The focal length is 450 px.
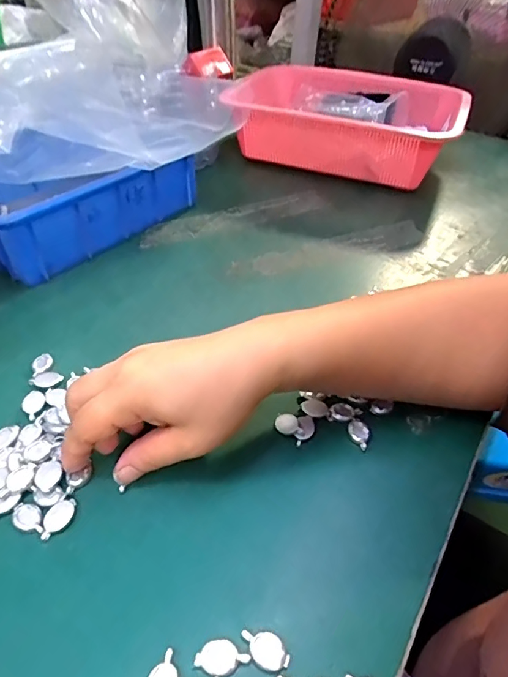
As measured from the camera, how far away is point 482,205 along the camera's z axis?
534 millimetres

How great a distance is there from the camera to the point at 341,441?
294 millimetres

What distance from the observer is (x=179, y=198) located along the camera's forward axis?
493 millimetres

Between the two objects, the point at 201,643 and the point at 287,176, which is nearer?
the point at 201,643

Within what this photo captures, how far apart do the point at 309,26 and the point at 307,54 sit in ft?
0.135

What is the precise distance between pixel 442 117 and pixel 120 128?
1.411ft

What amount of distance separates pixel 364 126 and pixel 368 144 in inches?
0.91

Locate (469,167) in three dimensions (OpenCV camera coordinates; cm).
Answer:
(29.2, -23.1, 60.5)

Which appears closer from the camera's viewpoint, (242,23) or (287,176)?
(287,176)

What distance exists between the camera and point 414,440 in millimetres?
298

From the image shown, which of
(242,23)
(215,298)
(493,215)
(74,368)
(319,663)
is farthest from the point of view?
(242,23)

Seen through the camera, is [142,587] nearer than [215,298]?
Yes

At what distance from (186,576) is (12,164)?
0.433m

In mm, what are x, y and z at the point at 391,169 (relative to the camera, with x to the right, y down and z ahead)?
(165, -203, 537)

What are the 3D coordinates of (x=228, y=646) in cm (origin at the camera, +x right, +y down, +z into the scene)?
(-1.2, 14.2, 20.6)

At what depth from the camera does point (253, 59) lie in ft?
5.714

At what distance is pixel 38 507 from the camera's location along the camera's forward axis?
0.251 metres

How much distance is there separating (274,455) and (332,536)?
5.9cm

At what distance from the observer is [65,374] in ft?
1.061

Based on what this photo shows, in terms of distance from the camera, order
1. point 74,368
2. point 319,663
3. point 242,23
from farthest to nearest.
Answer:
point 242,23
point 74,368
point 319,663

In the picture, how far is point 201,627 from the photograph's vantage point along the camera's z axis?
211 mm

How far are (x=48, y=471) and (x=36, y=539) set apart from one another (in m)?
0.038

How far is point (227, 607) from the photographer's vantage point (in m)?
0.218
